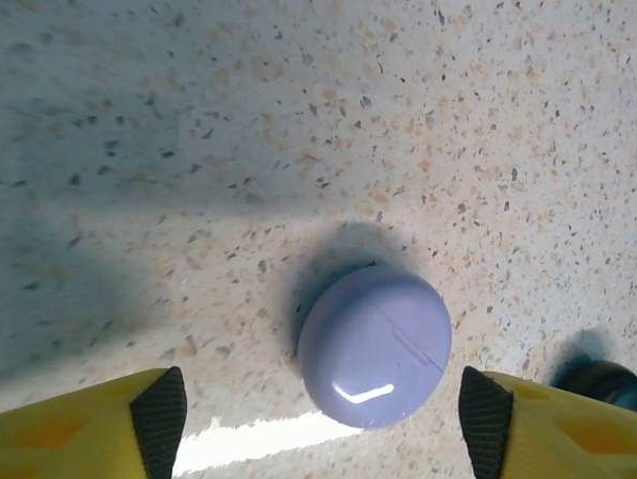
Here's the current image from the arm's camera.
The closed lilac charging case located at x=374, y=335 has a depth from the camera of 112 millimeters.
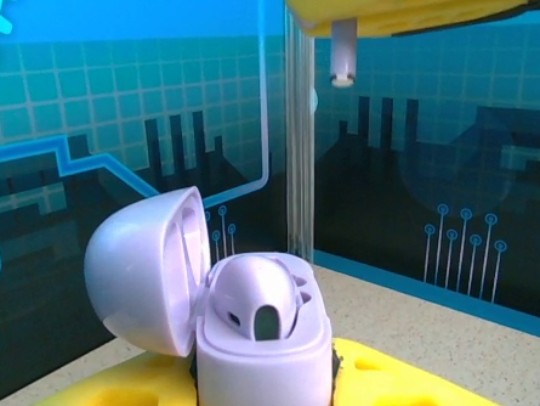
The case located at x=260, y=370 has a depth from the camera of 62 millimeters.
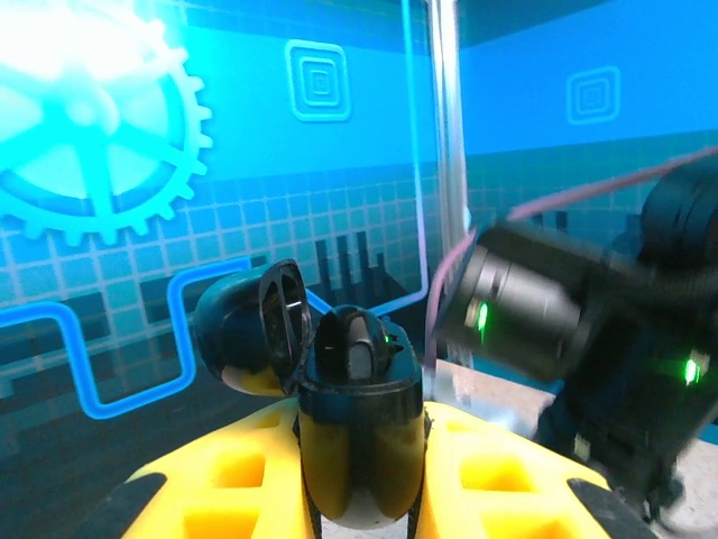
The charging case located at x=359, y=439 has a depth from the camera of 63 millimeters.
